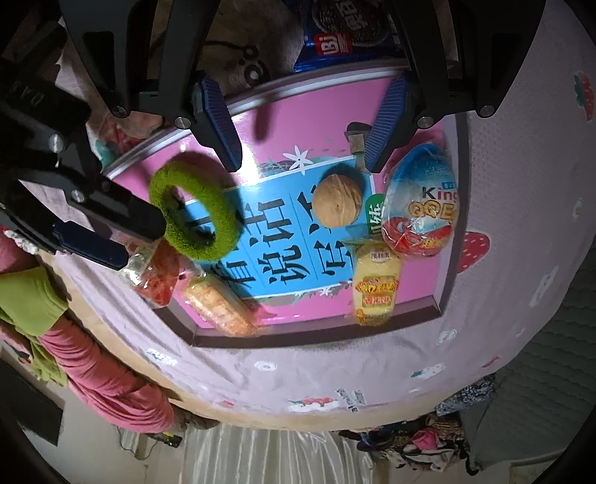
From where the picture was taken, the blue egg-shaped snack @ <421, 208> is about 11.3 centimetres away.
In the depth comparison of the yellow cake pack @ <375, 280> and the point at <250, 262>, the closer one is the yellow cake pack @ <375, 280>.
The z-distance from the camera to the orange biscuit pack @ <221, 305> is 19.9 centimetres.
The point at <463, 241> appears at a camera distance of 14.7 centimetres.
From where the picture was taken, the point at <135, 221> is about 9.1 centimetres away.
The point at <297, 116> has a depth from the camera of 13.2 centimetres.
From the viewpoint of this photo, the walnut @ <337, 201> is 13.8 centimetres away.
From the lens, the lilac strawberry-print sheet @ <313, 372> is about 31.1 centimetres away.
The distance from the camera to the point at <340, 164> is 15.0 centimetres.
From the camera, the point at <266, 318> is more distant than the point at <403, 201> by 12.3 centimetres.
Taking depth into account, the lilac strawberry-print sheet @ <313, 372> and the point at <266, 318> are 15.4 centimetres apart.
